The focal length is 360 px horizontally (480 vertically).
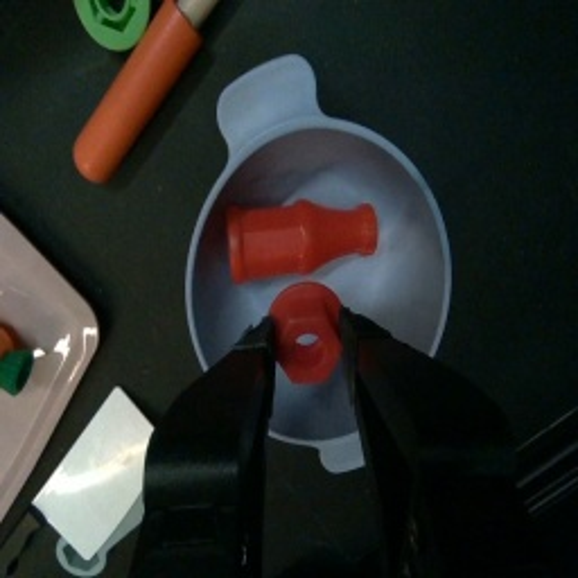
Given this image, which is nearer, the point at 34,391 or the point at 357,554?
the point at 34,391

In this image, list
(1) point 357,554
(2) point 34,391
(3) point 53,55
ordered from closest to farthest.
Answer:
(3) point 53,55
(2) point 34,391
(1) point 357,554

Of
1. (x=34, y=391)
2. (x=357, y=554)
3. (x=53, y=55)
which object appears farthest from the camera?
(x=357, y=554)

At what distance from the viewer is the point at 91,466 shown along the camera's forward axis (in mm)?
240

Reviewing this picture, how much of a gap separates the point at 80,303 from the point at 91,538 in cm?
14.3

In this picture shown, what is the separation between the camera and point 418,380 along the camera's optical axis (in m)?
0.09

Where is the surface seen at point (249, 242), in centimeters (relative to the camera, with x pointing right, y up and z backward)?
(-1.9, 1.6, -16.6)

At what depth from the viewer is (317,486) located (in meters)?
0.26

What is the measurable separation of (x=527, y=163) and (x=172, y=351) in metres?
0.23

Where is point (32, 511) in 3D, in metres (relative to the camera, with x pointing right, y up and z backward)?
(-0.183, -0.119, -0.248)

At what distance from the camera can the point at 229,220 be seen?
16.6 centimetres

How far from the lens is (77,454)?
238 mm

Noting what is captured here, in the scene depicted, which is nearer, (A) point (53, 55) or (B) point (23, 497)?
(A) point (53, 55)

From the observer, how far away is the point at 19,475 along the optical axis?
0.761ft

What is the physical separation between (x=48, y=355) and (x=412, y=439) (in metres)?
0.22

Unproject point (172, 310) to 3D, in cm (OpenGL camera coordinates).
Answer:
(-7.2, -1.1, -21.7)

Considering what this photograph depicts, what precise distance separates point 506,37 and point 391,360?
0.530 feet

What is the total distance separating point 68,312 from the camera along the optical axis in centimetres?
20.7

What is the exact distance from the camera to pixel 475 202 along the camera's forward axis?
20.4 cm

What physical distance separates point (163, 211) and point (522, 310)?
0.23 m

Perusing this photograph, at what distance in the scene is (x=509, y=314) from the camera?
8.85 inches

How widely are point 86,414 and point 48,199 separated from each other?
0.11 m
